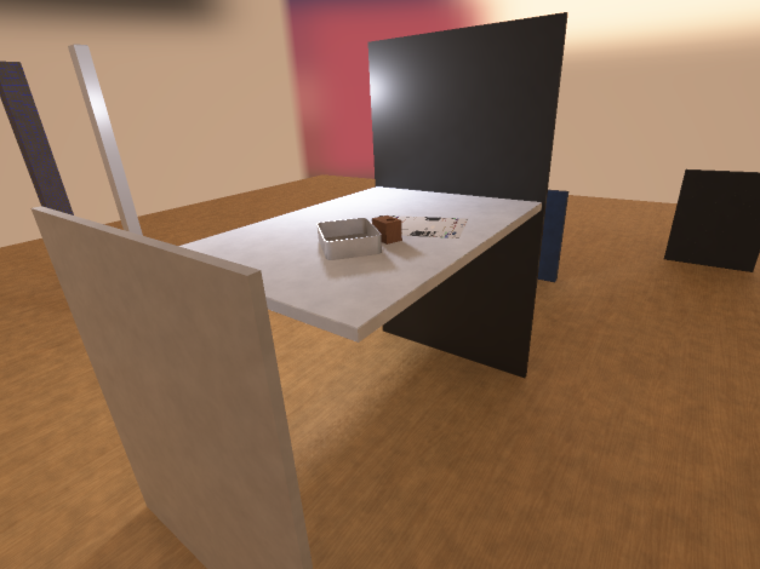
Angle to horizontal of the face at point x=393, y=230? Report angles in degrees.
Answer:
roughly 90 degrees
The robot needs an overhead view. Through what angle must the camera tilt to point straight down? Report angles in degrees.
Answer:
roughly 66 degrees
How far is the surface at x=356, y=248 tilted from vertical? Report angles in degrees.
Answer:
roughly 0 degrees
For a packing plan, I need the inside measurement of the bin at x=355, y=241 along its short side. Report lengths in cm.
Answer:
roughly 14.0 centimeters
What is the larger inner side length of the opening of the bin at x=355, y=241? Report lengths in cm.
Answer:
roughly 18.7 centimeters
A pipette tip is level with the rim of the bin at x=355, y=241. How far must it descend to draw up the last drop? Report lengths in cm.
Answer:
roughly 4.7 centimeters
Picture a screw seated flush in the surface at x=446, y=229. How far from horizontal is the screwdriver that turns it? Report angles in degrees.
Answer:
roughly 90 degrees
